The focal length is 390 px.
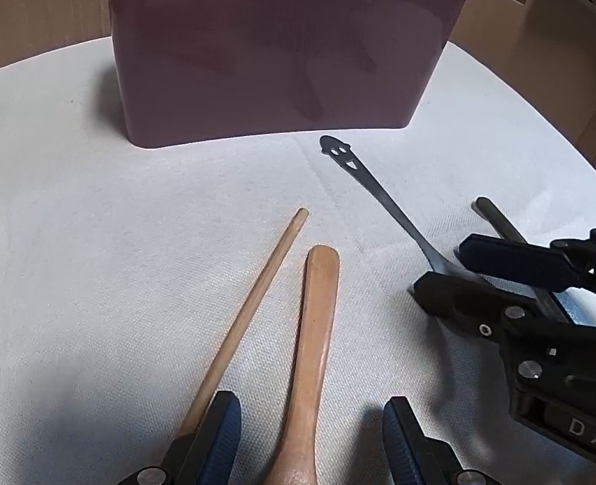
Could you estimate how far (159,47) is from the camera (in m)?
0.154

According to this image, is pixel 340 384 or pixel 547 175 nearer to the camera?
pixel 340 384

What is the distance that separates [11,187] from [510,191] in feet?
0.958

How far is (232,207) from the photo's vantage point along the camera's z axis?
0.176 m

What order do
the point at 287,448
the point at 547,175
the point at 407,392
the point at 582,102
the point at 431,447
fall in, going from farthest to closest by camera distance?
the point at 582,102 > the point at 547,175 > the point at 407,392 > the point at 287,448 > the point at 431,447

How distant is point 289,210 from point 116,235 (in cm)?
7.8

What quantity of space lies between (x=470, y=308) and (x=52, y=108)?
0.267 metres

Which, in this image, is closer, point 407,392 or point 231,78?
point 407,392

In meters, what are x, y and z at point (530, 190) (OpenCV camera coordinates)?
(0.158, -0.041, 0.234)

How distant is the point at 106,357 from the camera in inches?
4.80

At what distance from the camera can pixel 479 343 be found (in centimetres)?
14.9

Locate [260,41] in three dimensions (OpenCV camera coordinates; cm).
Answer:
(-1.8, -9.6, 16.9)

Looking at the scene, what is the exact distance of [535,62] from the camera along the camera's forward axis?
49.5cm

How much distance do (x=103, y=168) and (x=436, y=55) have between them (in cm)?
19.4

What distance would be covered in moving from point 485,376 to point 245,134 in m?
0.170

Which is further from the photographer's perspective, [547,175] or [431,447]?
[547,175]

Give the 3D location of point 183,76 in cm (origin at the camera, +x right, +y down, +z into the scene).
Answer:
(-5.4, -8.0, 17.1)

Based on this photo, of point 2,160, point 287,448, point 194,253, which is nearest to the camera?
point 287,448

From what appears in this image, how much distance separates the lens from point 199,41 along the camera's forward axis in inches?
6.25

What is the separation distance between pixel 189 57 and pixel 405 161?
132 mm

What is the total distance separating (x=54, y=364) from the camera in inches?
4.57

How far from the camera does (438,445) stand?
0.085m

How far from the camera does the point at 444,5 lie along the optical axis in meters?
0.175
